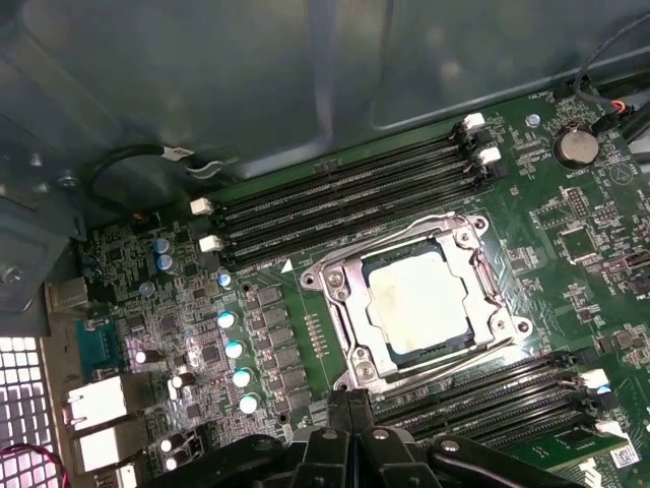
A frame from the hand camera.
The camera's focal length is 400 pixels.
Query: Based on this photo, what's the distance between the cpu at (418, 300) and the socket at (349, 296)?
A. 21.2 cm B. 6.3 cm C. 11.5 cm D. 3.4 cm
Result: D
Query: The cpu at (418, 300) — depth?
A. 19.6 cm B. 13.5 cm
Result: A
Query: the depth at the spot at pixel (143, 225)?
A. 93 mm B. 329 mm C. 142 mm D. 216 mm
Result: D
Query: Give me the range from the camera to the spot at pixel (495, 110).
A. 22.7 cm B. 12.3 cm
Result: A
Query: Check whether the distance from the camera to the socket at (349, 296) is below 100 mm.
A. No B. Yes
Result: A
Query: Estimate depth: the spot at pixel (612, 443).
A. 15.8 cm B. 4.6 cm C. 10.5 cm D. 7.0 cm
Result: A
